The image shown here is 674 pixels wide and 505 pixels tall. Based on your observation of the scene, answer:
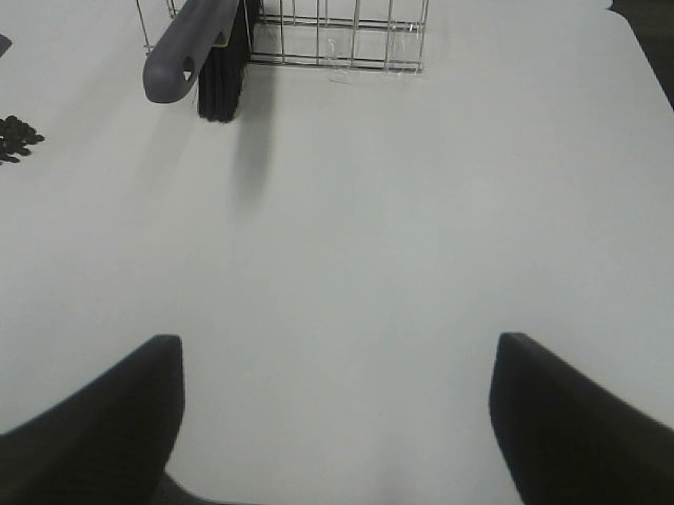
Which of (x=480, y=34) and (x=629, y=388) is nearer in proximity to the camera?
(x=629, y=388)

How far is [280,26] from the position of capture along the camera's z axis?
0.617 m

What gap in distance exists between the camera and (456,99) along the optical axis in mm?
547

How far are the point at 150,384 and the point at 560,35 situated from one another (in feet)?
2.163

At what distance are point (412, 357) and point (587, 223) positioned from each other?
202 mm

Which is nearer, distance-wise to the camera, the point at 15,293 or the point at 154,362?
the point at 154,362

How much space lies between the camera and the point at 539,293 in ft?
1.329

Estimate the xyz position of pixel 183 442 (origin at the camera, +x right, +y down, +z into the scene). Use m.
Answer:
(-0.095, 0.130, 0.331)

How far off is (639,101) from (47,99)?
60.0 centimetres

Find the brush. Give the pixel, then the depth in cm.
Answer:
(195, 53), 36.3 cm

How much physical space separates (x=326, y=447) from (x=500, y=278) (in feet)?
0.608

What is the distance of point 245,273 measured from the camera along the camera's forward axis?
40.8cm

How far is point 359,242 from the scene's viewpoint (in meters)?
0.430

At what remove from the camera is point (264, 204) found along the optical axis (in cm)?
45.2

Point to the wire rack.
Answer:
(337, 33)

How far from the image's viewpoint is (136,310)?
1.266 ft

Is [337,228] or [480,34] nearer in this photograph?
[337,228]

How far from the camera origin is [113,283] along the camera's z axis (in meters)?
0.400

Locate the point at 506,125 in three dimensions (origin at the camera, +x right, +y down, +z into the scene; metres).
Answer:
(0.167, -0.108, 0.524)
